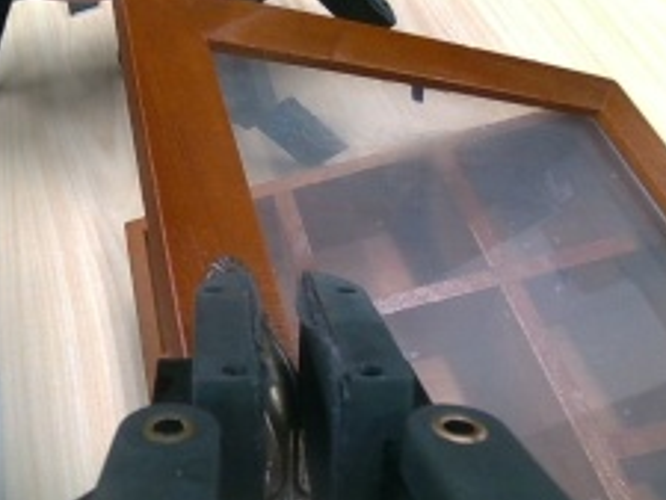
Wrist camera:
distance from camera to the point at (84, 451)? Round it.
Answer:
10 inches
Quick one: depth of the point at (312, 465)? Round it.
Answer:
4 inches
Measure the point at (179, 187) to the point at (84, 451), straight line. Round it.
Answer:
6 inches
